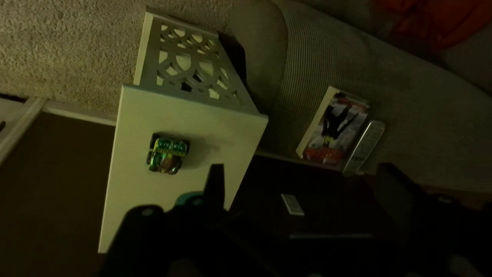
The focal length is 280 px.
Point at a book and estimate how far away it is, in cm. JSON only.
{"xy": [340, 115], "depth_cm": 61.2}
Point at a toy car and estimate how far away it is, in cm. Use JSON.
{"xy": [170, 149], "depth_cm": 47.3}
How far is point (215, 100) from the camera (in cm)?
53.6
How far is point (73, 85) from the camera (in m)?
1.144
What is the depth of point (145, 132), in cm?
49.0
